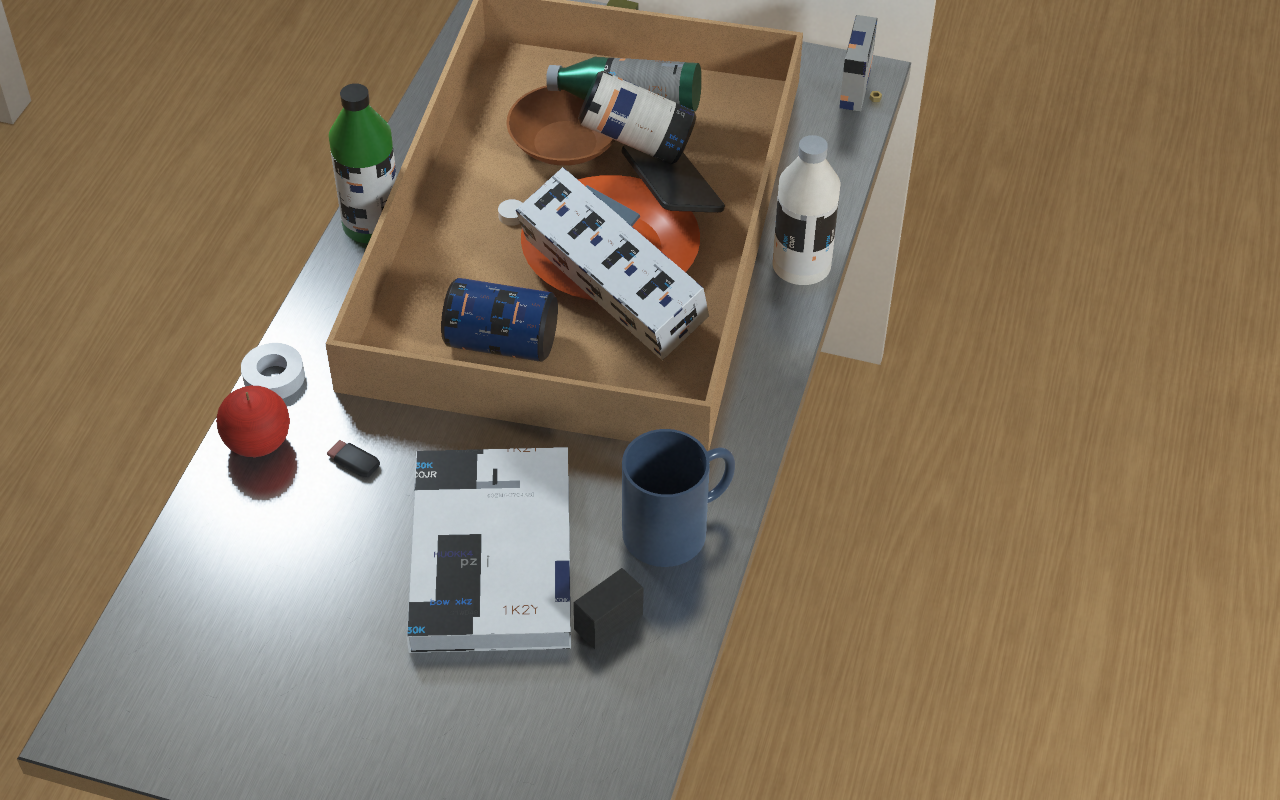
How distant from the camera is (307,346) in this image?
208.4cm

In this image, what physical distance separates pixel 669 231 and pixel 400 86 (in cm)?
126.8

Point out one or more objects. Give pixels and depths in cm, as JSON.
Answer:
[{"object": "box", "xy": [613, 263], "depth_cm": 203.4}, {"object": "can", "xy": [499, 319], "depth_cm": 201.8}]

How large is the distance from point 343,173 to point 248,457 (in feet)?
1.12

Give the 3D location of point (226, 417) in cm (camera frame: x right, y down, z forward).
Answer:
(-41.3, 1.7, 194.2)

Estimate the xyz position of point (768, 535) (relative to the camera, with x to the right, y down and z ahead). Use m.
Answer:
(0.179, 0.188, 2.702)

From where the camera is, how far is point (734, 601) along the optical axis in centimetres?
187.2

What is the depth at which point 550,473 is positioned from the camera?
1936 mm

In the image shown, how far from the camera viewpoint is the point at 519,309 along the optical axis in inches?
79.45

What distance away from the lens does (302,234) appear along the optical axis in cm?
308.6

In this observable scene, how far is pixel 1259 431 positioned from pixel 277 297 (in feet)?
4.87

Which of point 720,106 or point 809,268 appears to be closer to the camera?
point 809,268

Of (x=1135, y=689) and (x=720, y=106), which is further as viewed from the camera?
(x=1135, y=689)

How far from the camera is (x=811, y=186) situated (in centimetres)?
204.8

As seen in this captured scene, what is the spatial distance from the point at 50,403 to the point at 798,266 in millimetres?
1276

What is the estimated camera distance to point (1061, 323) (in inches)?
116.86

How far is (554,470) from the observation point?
76.33 inches

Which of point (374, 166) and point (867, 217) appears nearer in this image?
point (374, 166)
